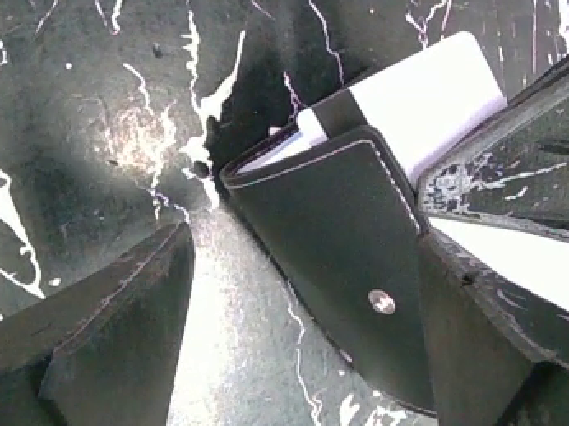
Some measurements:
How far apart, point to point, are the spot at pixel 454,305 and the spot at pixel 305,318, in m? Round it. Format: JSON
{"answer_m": 0.15}
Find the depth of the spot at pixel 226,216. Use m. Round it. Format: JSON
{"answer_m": 0.24}
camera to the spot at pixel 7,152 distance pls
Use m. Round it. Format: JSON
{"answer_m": 0.20}
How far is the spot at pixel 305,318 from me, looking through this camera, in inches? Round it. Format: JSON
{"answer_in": 10}
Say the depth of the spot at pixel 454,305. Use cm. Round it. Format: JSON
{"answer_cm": 11}
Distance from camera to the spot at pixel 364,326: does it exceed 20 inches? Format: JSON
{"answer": false}
